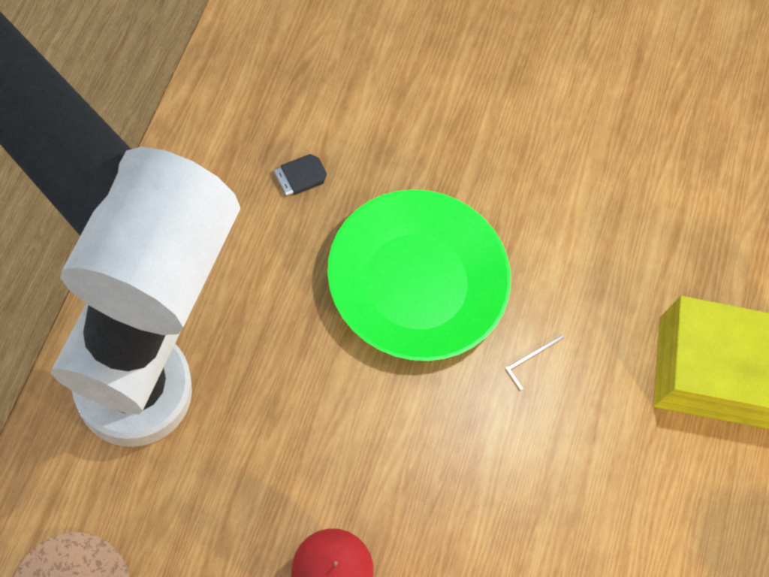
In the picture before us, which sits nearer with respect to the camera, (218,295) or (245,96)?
(218,295)

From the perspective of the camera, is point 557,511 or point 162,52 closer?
point 557,511

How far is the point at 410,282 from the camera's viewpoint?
3.462 feet

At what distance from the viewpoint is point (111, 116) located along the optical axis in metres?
2.093

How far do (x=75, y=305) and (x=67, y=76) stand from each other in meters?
1.210

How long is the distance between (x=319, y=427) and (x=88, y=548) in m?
0.215

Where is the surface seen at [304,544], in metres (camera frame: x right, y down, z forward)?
(-0.064, 0.203, 0.917)

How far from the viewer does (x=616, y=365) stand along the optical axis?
105.2cm

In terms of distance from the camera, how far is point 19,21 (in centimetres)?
214.5

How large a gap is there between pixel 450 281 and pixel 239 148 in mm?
236

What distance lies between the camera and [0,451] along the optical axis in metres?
0.962

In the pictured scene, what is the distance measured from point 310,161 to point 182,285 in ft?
1.535

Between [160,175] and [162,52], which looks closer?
[160,175]

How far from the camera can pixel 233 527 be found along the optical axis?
0.960 m

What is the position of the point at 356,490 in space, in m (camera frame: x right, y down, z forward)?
(-0.024, 0.172, 0.983)

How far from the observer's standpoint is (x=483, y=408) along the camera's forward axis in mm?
1023

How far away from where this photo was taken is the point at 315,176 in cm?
107.7

